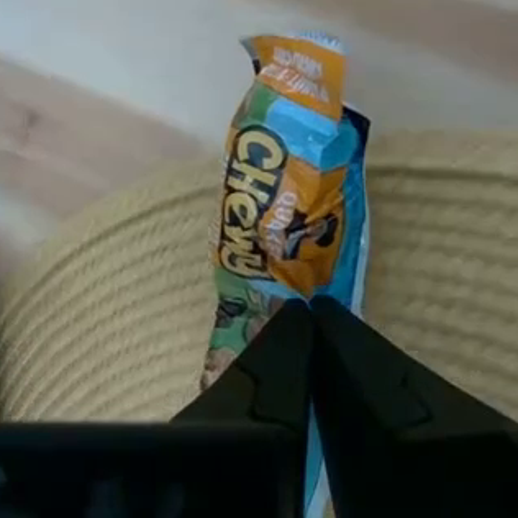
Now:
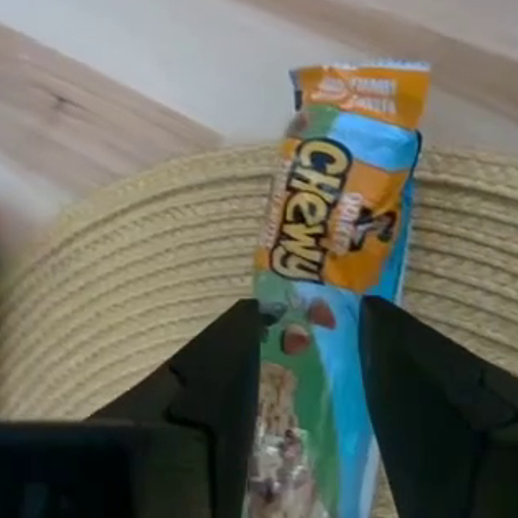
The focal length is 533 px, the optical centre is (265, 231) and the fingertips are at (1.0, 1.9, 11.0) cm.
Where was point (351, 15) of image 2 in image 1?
out of view
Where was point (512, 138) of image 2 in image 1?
out of view
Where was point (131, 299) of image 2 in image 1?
[129, 326]
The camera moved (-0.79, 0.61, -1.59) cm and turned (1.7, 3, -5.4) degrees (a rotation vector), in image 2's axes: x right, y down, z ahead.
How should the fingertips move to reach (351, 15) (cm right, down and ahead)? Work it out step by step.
Same point in image 1: out of view, so can't triangulate
Depth by eye: about 13.0 cm
Right of the camera = (x - centre x) * depth / focal length = (351 - 265) * 13.0 / 533 = 2.1 cm
Down from the camera = (y - centre y) * depth / focal length = (15 - 231) * 13.0 / 533 = -5.3 cm
From the fingertips = (right, down, depth) - fingertips = (2.1, -5.3, 13.0) - (1.0, 1.9, 11.0) = (1.1, -7.2, 2.0) cm
Between the fingers? no
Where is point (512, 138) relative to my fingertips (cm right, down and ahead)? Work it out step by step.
Same point in image 1: out of view, so can't triangulate
Depth by eye: about 11.6 cm
Right of the camera = (x - centre x) * depth / focal length = (512 - 265) * 11.6 / 533 = 5.4 cm
Down from the camera = (y - centre y) * depth / focal length = (138 - 231) * 11.6 / 533 = -2.0 cm
From the fingertips = (right, down, depth) - fingertips = (5.4, -2.0, 11.6) - (1.0, 1.9, 11.0) = (4.4, -3.9, 0.6) cm
Between the fingers? no
